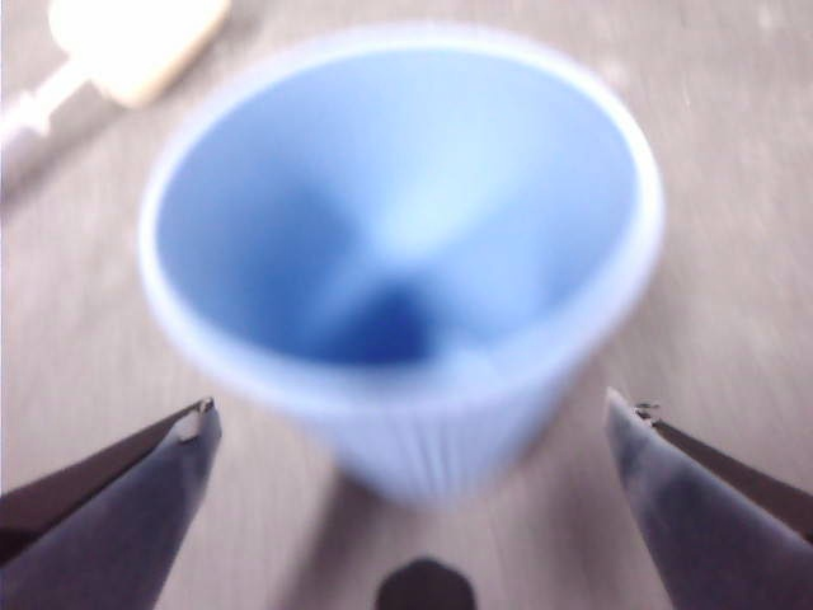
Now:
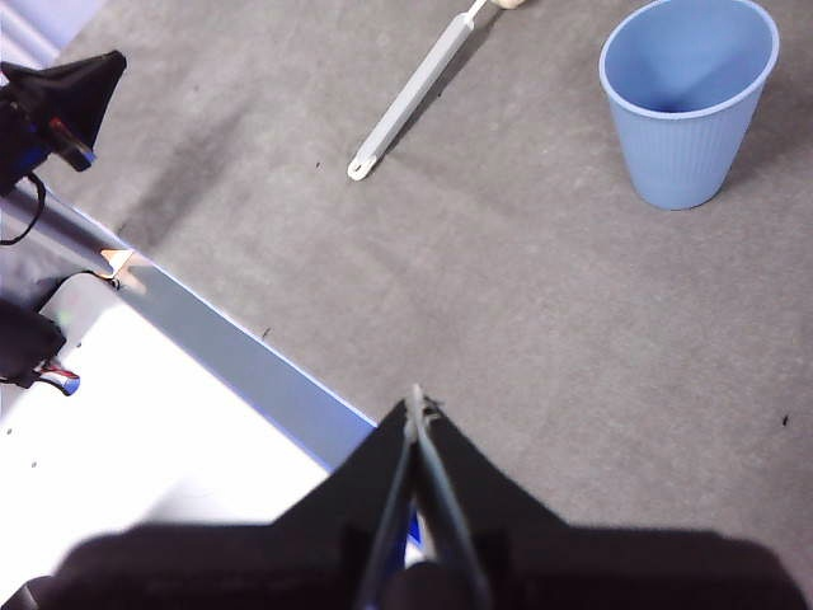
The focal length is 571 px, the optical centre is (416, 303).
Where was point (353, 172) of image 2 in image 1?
out of view
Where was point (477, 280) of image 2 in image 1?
out of view
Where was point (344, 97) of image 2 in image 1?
out of view
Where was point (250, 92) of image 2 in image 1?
out of view
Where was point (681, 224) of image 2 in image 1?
[458, 542]
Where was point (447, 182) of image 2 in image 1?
out of view
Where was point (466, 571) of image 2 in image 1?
on the gripper
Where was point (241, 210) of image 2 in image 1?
out of view
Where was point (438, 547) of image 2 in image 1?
on the gripper
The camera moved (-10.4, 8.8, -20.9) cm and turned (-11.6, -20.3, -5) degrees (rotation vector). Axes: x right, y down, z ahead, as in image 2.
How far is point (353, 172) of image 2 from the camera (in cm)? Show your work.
In image 1: out of view, so can't triangulate
Depth ≈ 47.5 cm
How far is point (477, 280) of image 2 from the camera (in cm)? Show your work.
In image 1: out of view, so can't triangulate
Depth ≈ 40.1 cm
